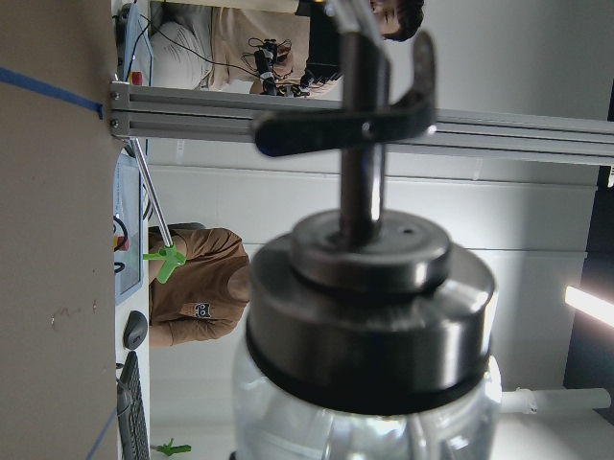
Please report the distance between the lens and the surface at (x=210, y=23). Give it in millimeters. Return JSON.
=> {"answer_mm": 1520}
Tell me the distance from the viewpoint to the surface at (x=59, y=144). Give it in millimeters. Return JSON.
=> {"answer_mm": 406}
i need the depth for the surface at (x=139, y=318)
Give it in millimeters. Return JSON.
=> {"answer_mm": 1091}
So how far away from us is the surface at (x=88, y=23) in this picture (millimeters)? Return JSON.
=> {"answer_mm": 467}
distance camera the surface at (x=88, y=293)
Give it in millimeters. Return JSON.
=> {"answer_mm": 496}
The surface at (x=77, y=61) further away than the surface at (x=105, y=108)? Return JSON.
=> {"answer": false}
